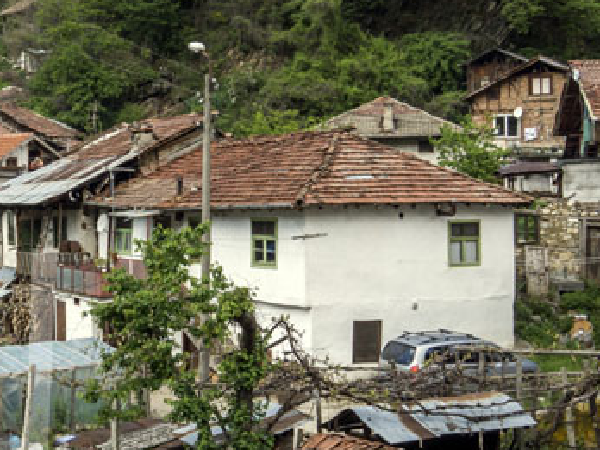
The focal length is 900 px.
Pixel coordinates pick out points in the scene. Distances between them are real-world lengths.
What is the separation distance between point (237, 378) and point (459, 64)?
38098 millimetres

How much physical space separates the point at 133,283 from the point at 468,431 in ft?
16.3

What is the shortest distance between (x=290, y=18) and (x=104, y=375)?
42.8m

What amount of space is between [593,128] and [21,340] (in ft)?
60.9

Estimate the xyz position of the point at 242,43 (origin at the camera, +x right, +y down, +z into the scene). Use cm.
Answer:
(-362, -1086, 5517)

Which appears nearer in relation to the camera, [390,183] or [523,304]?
[390,183]

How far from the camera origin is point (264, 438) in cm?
1249

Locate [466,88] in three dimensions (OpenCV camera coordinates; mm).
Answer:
(7868, -6650, 47411)

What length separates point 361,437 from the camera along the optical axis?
12.8m

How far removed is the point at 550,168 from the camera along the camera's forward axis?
102 feet

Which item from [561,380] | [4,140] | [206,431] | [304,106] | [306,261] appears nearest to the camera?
[206,431]

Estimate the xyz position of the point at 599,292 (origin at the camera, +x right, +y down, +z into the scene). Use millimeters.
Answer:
(8042, 1913, 27082)

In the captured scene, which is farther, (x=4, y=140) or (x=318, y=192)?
(x=4, y=140)

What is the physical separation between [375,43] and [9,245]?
84.6 feet

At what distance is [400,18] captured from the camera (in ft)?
174

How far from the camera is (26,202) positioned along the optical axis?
26.5 metres

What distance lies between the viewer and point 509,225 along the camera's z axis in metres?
22.0

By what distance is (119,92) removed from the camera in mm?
52157

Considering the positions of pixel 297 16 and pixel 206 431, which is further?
pixel 297 16

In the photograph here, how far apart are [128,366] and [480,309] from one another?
35.8 ft

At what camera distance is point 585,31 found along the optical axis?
49040 mm

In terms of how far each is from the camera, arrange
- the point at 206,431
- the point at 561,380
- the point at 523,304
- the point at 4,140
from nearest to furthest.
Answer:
the point at 206,431 → the point at 561,380 → the point at 523,304 → the point at 4,140

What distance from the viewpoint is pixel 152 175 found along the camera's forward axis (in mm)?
26173
